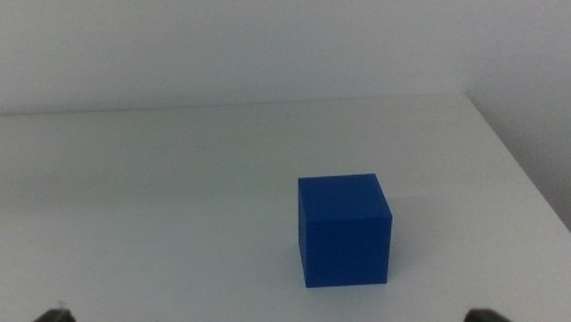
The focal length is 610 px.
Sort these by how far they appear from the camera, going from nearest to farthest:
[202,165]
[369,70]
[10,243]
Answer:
[10,243], [202,165], [369,70]

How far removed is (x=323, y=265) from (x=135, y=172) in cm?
21.4

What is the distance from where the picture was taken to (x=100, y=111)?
630 millimetres

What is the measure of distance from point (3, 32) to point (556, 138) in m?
0.570

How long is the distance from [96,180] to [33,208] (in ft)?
0.189

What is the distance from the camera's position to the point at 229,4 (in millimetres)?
590

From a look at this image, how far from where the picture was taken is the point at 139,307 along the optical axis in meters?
0.365

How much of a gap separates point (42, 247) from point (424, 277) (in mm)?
260

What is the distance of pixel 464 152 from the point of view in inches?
21.35

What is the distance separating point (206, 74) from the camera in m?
0.619

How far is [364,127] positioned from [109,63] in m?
0.258

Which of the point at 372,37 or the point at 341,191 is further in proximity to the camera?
the point at 372,37

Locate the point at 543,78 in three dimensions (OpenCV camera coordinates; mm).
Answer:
(253, -80, 644)

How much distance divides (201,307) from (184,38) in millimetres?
317

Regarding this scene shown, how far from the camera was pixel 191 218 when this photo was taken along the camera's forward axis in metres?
0.453

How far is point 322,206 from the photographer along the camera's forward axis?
36.8 centimetres

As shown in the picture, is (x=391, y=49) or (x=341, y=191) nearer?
(x=341, y=191)

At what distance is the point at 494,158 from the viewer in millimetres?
529

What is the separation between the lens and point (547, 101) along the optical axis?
65.6cm

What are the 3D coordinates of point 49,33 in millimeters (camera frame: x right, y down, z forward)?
(-229, -124, 589)

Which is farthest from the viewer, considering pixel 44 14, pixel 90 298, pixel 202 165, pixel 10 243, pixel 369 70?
pixel 369 70

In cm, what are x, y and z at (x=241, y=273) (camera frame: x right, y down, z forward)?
(-2.8, 7.3, 39.5)
